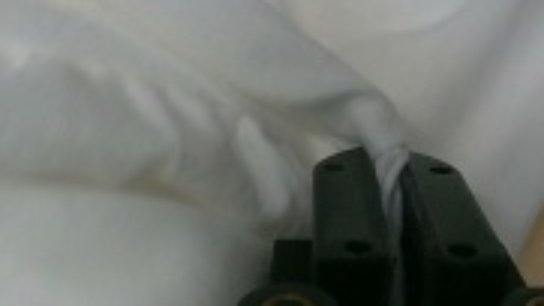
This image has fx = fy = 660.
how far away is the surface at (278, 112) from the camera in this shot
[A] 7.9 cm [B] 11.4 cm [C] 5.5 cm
[B] 11.4 cm
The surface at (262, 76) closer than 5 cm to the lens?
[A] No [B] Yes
[A] No
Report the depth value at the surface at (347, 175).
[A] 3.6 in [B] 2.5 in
[A] 3.6 in
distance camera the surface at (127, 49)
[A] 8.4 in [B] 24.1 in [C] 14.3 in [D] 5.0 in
[D] 5.0 in
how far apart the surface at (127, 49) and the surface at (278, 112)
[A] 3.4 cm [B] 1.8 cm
[A] 3.4 cm
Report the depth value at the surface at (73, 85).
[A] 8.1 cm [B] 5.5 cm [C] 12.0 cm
[C] 12.0 cm
